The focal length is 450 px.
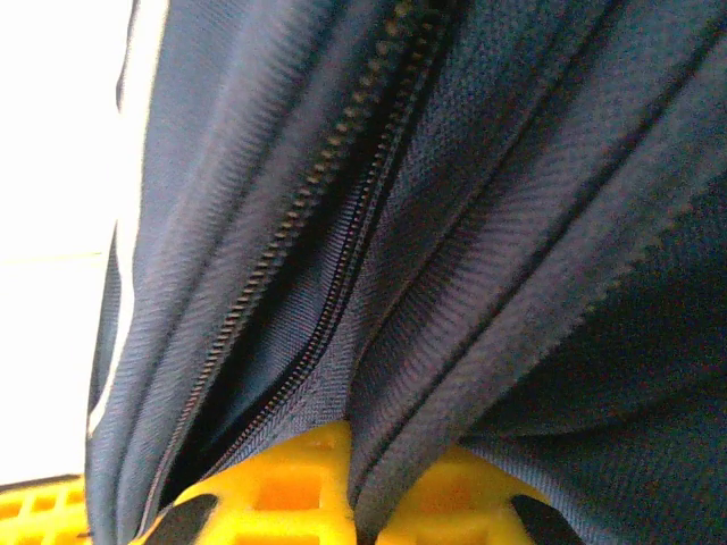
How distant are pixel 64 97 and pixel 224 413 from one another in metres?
0.542

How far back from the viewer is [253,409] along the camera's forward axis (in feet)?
0.296

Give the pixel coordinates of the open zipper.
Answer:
(331, 261)

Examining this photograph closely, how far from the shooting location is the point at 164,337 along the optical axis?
77 mm

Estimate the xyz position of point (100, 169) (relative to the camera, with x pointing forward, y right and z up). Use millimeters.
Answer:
(602, -363, 140)

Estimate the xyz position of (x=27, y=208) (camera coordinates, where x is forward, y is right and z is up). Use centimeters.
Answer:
(61.8, -47.6, 9.0)

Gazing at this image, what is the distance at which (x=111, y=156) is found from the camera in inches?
23.19

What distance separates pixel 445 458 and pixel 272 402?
0.036 meters

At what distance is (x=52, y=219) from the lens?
2.156ft

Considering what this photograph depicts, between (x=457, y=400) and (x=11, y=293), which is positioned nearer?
(x=457, y=400)

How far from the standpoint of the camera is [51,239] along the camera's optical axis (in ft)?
2.290

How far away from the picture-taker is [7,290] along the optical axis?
66.3 cm

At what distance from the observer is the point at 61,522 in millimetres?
144

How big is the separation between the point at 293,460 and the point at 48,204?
0.717m

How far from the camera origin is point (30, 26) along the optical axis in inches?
16.01

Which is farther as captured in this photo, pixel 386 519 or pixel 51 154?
pixel 51 154

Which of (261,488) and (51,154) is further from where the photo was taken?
(51,154)

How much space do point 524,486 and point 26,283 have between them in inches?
32.62
